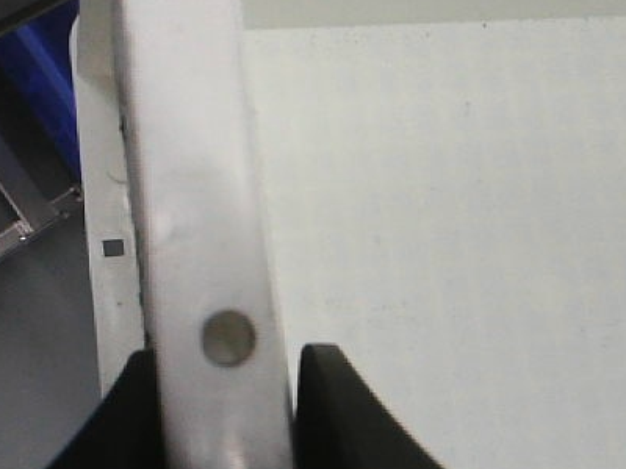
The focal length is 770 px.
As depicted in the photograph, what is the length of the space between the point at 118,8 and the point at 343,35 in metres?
0.246

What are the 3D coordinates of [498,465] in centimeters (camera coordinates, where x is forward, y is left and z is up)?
(32.4, -7.3, -9.2)

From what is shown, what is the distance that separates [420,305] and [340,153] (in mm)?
71

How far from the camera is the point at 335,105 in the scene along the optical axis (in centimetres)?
32.0

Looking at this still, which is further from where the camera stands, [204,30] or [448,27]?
[448,27]

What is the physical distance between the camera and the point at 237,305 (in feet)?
0.299

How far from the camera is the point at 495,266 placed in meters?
0.336

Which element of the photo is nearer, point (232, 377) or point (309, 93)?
point (232, 377)

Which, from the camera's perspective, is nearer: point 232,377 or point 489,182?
point 232,377

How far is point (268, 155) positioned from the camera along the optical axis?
32.3cm

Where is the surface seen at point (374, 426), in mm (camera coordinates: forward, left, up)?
(96, -7, -23)

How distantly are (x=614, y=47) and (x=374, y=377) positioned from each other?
7.86 inches

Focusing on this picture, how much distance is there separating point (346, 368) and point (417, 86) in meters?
0.239

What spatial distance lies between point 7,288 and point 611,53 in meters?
0.918

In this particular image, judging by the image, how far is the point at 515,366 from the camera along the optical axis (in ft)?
1.139

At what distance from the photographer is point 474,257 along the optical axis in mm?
334

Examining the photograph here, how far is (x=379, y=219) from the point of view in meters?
0.328

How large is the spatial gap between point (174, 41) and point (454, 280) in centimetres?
25.6

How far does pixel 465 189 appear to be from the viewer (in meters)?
0.331

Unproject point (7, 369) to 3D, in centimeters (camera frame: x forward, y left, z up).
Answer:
(109.1, 43.9, -19.5)

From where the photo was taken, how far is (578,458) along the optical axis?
13.64 inches
